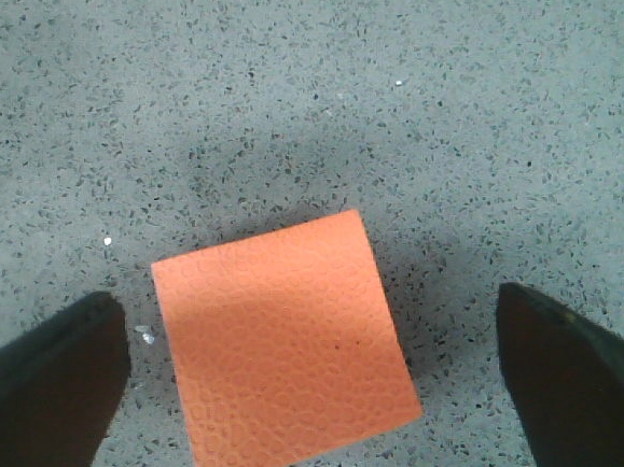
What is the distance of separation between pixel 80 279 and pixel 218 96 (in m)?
0.091

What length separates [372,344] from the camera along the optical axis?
5.60 inches

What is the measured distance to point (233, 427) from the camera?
0.441ft

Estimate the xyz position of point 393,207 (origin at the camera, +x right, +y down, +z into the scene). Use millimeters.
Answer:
(34, -11, 217)

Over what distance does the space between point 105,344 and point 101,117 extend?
0.148 m

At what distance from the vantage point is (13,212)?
0.661 ft

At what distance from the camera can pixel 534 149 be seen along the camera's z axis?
229 millimetres

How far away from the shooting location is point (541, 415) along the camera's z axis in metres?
0.089

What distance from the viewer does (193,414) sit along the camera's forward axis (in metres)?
0.134

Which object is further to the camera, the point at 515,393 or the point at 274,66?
the point at 274,66

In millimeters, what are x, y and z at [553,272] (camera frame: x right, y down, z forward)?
(98, 16, 218)

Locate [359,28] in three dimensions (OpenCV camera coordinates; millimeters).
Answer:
(21, -93, 234)

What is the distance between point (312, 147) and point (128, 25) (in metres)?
0.095

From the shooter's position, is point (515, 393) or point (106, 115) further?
point (106, 115)

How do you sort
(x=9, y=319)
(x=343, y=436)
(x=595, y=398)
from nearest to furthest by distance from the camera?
(x=595, y=398) → (x=343, y=436) → (x=9, y=319)

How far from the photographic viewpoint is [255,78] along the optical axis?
22.4cm

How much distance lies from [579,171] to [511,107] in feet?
0.131

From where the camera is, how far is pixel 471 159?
22.5 cm

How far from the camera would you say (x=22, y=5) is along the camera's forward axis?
22.1 cm

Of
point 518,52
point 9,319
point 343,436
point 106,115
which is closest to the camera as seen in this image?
point 343,436

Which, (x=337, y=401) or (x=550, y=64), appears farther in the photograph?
(x=550, y=64)

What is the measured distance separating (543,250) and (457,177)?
0.150ft

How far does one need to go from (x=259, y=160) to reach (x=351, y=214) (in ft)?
0.258
